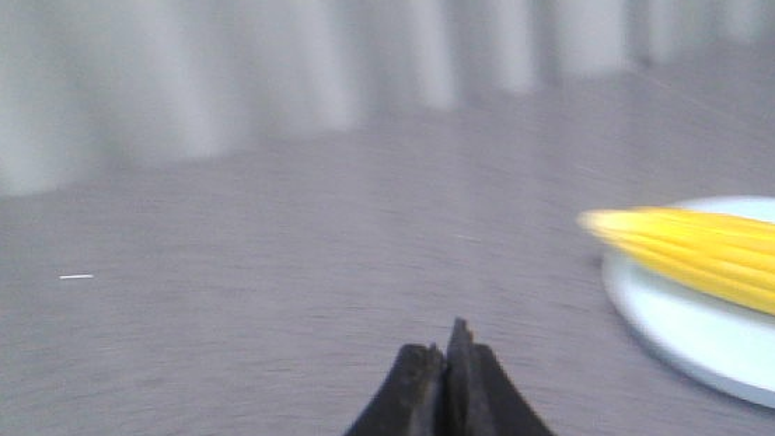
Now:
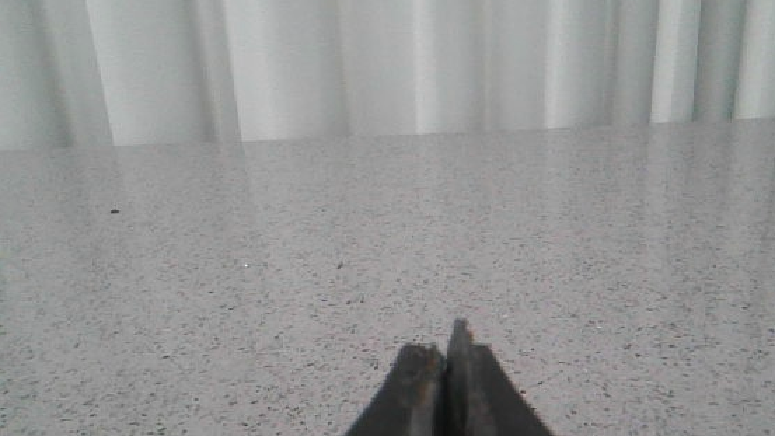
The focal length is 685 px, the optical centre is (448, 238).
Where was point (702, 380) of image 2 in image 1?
out of view
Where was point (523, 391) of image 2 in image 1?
out of view
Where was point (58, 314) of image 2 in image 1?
out of view
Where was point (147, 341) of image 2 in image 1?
out of view
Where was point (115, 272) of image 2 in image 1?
out of view
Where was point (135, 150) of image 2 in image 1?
out of view
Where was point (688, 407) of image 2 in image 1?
out of view
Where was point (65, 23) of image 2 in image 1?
out of view
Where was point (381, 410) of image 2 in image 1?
on the gripper
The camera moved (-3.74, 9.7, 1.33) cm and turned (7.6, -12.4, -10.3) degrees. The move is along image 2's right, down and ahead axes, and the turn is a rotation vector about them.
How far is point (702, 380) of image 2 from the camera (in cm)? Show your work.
Match in image 1: out of view, so can't triangulate
Estimated depth ≈ 27.8 cm
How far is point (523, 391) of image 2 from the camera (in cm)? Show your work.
Match in image 1: out of view, so can't triangulate
Estimated depth ≈ 27.6 cm
